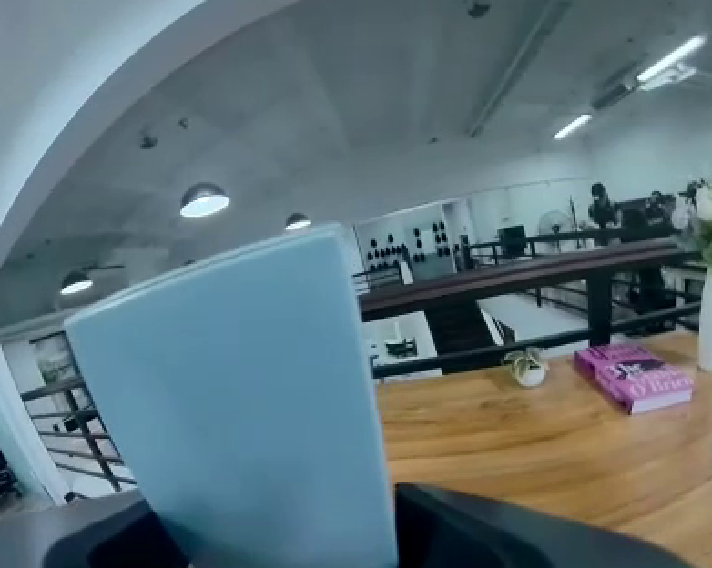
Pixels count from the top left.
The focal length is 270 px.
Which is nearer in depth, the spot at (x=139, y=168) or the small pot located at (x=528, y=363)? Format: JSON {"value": "small pot located at (x=528, y=363)"}
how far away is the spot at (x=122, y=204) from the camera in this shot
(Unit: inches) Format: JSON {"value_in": 136.7}
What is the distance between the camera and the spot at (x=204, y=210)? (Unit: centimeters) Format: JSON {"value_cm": 260.3}
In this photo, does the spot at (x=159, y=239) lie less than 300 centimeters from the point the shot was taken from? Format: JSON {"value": false}
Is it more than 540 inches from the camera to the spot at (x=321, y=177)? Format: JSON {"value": false}
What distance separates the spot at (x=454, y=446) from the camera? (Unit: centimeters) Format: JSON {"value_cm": 39.7}
